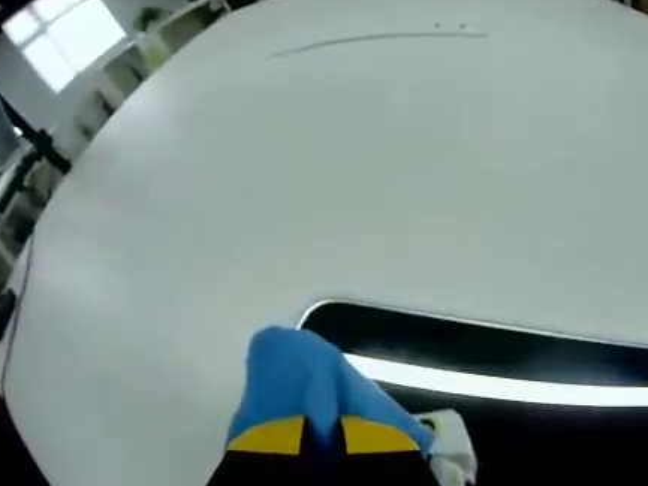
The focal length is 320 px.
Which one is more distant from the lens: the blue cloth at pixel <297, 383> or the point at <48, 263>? That would be the point at <48, 263>.
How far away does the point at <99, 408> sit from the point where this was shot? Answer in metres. It's roughly 0.168 metres from the lens.
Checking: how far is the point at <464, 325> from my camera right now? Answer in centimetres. 13.3 centimetres, roughly.
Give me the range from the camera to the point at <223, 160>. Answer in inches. Close to 10.8 inches.
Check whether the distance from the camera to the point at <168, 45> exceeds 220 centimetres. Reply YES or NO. YES.
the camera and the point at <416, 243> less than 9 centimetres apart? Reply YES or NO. NO.
